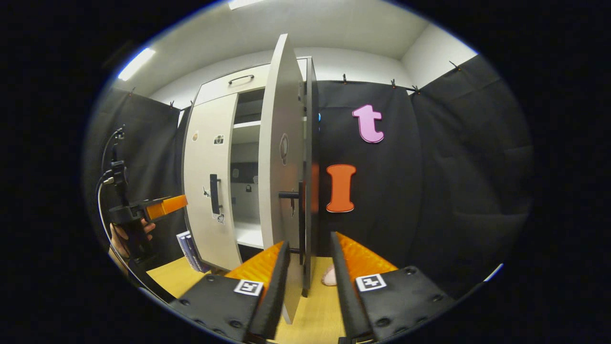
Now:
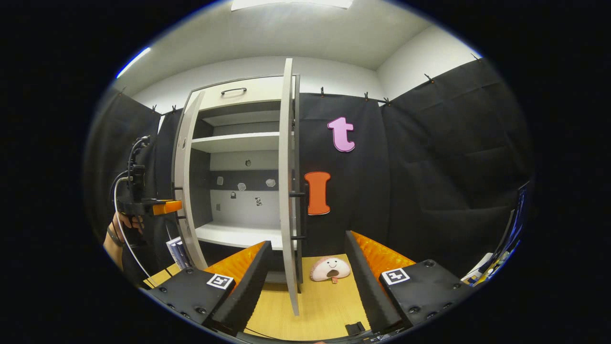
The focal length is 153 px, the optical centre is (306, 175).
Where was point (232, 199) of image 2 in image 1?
[247, 192]
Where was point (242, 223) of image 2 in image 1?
[259, 219]
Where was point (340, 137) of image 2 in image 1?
[366, 127]
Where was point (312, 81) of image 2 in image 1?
[335, 70]
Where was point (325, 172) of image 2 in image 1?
[350, 165]
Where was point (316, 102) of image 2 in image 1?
[339, 89]
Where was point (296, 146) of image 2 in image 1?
[308, 135]
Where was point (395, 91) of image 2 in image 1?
[423, 80]
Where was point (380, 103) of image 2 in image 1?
[409, 91]
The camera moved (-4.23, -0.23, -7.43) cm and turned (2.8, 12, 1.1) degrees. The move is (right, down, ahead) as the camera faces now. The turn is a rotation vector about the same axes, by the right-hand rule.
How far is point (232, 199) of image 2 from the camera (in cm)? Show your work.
Match in image 1: (247, 192)
Lens distortion: too large to triangulate
Depth by eye ≈ 66.3 cm
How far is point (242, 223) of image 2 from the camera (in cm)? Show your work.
Match in image 1: (259, 219)
Lens distortion: too large to triangulate
Depth by eye ≈ 66.3 cm
